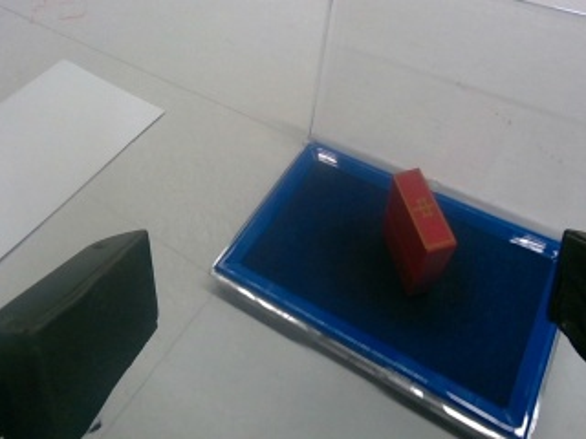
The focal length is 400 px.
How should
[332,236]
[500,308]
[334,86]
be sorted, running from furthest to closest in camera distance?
[334,86]
[332,236]
[500,308]

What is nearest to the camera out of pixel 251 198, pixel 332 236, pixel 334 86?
pixel 332 236

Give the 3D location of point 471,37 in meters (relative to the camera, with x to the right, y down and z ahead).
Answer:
(0.087, -0.089, 0.188)

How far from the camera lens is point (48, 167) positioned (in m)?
0.240

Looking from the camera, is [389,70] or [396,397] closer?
[396,397]

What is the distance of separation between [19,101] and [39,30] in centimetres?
8.0

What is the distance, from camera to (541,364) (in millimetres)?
141

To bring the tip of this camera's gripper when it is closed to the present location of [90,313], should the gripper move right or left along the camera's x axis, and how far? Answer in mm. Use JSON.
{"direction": "left", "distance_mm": 49}

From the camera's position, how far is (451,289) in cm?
15.9

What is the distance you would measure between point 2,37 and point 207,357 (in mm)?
307

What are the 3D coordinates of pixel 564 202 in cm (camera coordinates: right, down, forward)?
(13.5, -0.9, 19.0)

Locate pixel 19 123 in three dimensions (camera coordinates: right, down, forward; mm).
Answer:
(-175, -62, 263)

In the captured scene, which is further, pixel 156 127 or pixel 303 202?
pixel 156 127

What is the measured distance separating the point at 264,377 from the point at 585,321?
122 mm

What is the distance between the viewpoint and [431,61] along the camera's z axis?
8.07 inches

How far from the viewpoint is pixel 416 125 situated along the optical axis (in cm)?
22.1

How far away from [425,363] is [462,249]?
52 millimetres

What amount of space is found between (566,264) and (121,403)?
0.555 ft

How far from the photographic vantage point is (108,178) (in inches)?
9.09

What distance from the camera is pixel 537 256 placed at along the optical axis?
0.163 m

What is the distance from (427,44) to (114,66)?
0.211m

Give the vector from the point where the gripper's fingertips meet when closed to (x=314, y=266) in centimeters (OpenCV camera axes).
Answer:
(-0.6, 1.4, 5.9)

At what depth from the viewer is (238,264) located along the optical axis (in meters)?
0.175

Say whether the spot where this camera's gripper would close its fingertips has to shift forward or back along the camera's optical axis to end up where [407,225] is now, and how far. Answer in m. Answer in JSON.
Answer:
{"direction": "forward", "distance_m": 0.027}

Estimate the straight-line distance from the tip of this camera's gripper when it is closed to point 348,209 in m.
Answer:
0.074

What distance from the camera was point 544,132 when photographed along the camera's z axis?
7.55 inches

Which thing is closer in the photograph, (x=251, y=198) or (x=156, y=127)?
(x=251, y=198)
